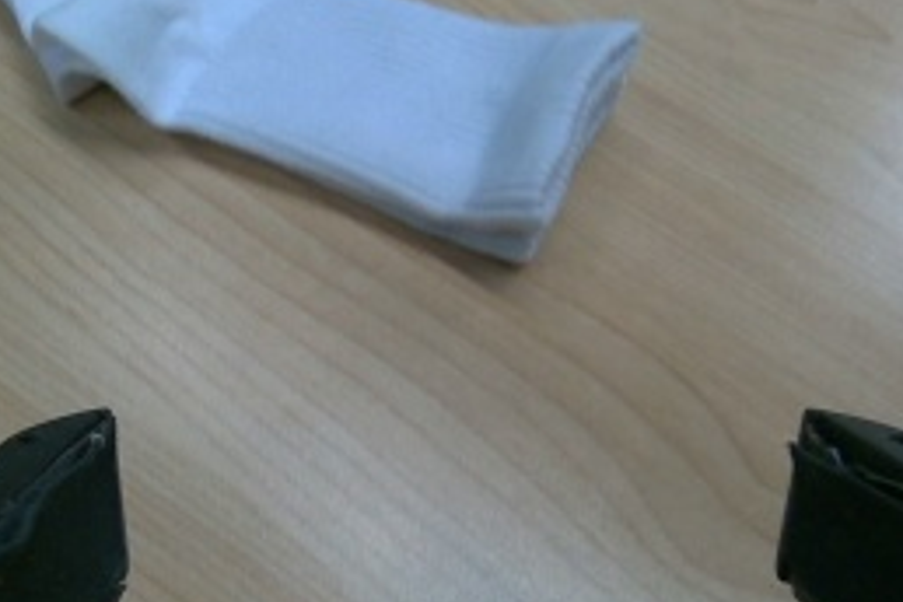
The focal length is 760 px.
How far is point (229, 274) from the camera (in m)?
0.184
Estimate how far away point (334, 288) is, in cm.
18.2
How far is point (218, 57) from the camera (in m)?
0.204
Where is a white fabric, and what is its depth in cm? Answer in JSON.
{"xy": [432, 110], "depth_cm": 19.7}
